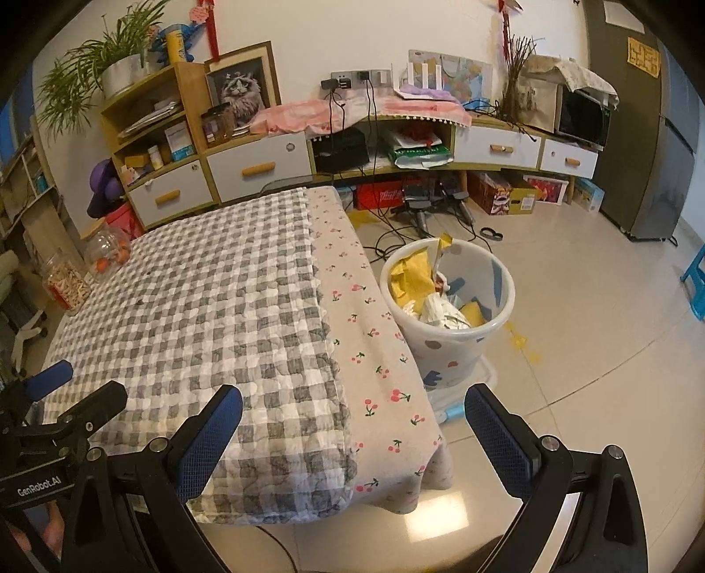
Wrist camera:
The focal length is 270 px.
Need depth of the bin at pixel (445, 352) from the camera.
roughly 33.5 centimetres

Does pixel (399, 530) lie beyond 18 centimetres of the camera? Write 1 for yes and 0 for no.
1

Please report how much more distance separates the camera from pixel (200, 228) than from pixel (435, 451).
roughly 29.7 centimetres

